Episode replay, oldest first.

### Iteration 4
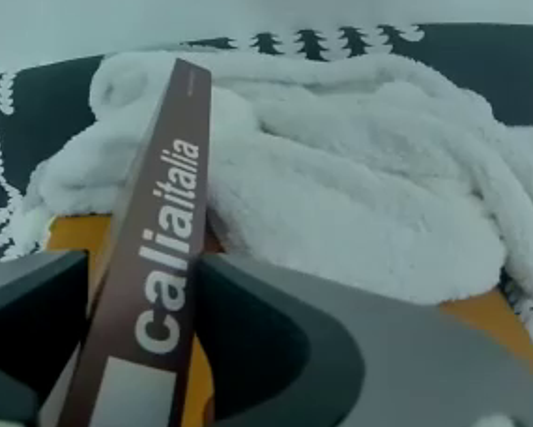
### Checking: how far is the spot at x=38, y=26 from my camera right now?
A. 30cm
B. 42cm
A.

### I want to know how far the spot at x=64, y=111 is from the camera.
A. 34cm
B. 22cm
A.

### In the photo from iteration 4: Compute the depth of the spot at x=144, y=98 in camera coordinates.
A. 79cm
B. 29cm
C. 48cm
B.


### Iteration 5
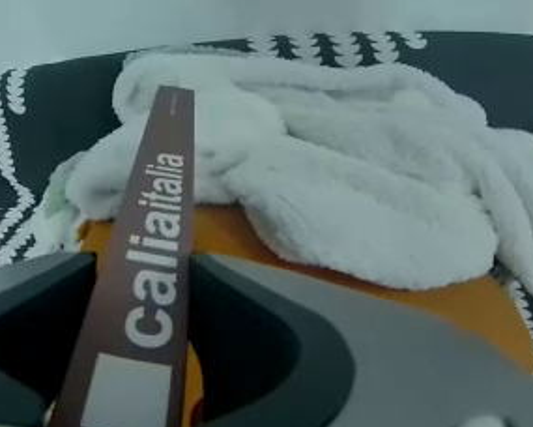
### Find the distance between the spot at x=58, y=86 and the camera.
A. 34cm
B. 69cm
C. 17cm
A.

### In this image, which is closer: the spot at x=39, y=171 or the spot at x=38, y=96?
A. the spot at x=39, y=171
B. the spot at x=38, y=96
B.

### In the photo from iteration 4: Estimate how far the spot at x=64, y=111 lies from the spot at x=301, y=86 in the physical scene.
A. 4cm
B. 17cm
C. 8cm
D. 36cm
D.

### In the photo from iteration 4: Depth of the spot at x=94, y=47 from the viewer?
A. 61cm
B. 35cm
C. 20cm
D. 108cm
B.

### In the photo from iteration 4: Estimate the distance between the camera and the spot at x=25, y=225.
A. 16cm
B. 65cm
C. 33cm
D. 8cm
C.

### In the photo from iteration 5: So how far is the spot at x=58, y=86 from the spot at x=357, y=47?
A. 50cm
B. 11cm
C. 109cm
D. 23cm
A.

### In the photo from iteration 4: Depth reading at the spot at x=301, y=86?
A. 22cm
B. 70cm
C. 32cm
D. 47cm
C.

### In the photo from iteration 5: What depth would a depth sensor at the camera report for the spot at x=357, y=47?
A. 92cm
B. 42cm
B.

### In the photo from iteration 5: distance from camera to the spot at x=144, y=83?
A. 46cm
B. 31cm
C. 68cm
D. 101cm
B.

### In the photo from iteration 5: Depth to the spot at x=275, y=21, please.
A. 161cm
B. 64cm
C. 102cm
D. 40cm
D.

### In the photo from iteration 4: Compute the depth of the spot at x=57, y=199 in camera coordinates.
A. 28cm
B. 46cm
A.

